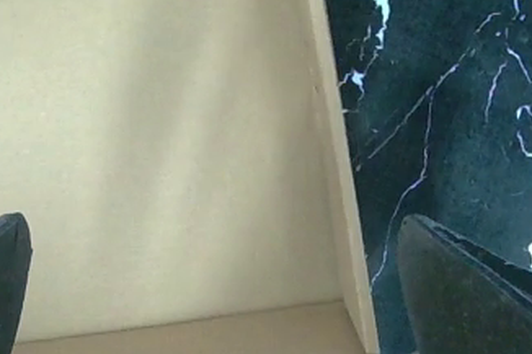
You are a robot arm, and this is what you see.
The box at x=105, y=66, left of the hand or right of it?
left
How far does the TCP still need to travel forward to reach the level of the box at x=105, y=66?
about 13.2 cm
